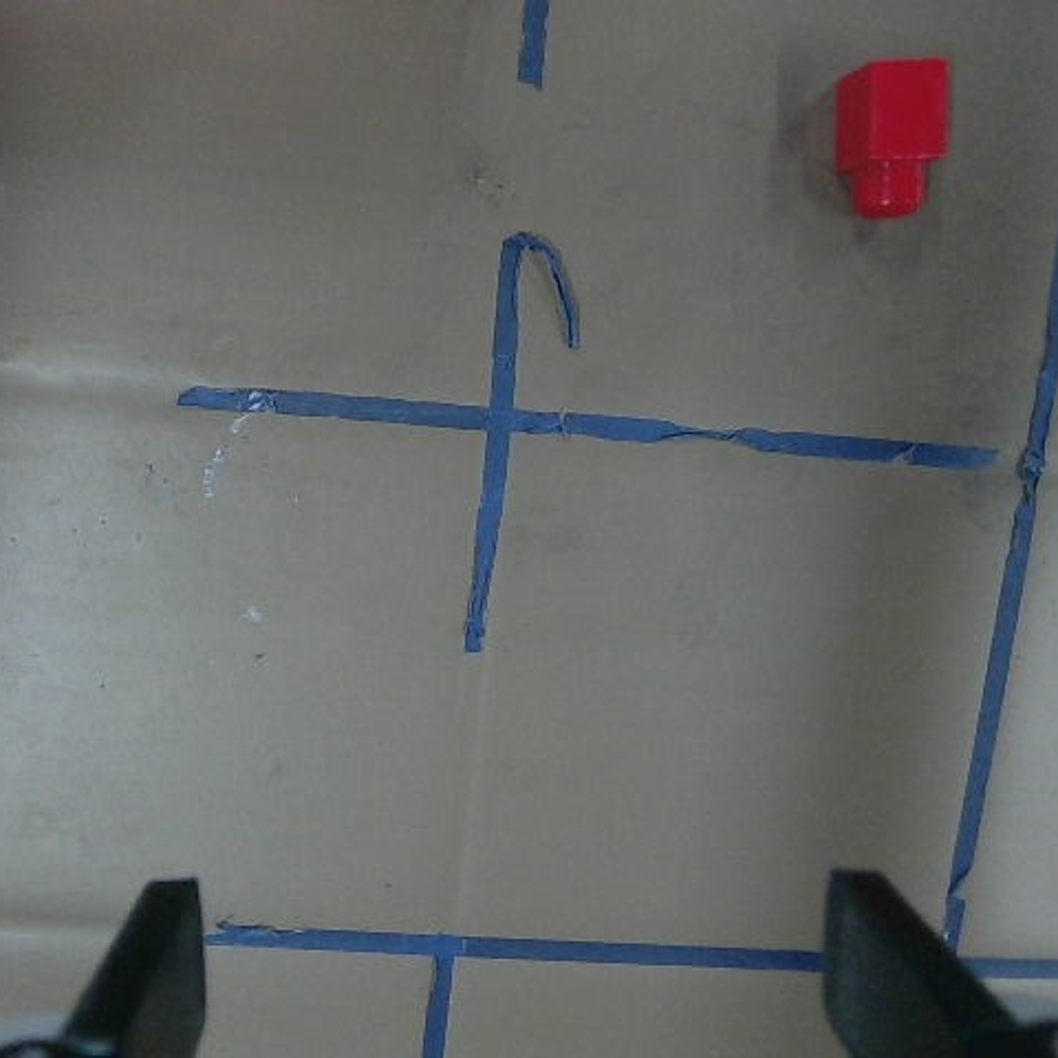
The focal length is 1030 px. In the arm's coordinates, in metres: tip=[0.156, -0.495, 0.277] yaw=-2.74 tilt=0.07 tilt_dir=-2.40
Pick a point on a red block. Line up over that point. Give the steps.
Red block: at (895, 111)
Where the gripper would land: (417, 607)
Offset right in the picture: about 0.187 m
Offset up in the picture: about 0.193 m
Picture right, in the arm's axes = (cos(yaw), sin(yaw)) = (cos(-2.74), sin(-2.74)) = (-0.920, -0.391)
Picture up, in the arm's axes = (-sin(yaw), cos(yaw)) = (0.391, -0.920)
Move = offset right * picture right + offset up * picture up = 0.187 * (-0.920, -0.391) + 0.193 * (0.391, -0.920) = (-0.097, -0.251) m
Goal = tip + move = (0.156, -0.495) + (-0.097, -0.251) = (0.059, -0.746) m
Distance to move = sqrt((-0.097)^2 + (-0.251)^2) = 0.269 m
Already lined up (within 0.02 m)? 0.269 >= 0.02, so no
